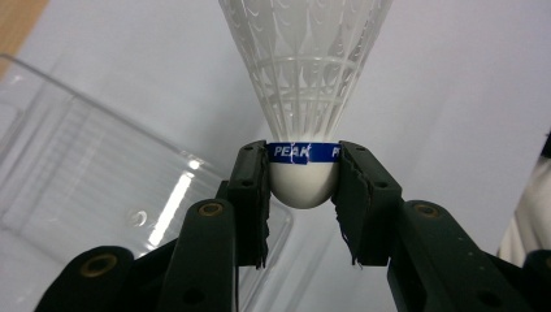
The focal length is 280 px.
Query: Tell me how far into the scene the shuttlecock at x=304, y=186 sits, measured from the camera. I need it in cm. Tell me briefly.
Result: 9.4 centimetres.
Query: Roughly how far is the shuttlecock at x=304, y=186 from the tray at x=77, y=169 in the actual scene in cm? Tell me briefly.
Result: Best guess: 26.8 centimetres.
Query: Which is at a greater distance from the camera, the tray at x=77, y=169 or point x=450, y=242? Tell me briefly.
Result: The tray at x=77, y=169, by depth.
Query: Estimate the camera's range to point x=504, y=187. I need it in cm. Tell me briefly.
Result: Looks like 24.3 centimetres.
Query: Tell me the distance from the viewpoint to point x=131, y=73. I need it in cm. Tell me briefly.
Result: It's roughly 27.9 centimetres from the lens.
Query: How far does point x=395, y=272 lie from the point of view of this shot in cm? Tell me briefly.
Result: About 7.2 centimetres from the camera.
Query: how far apart point x=420, y=164 and point x=450, y=242
I need it in cm. Tell me briefly.
Result: Straight line: 21.0 centimetres.
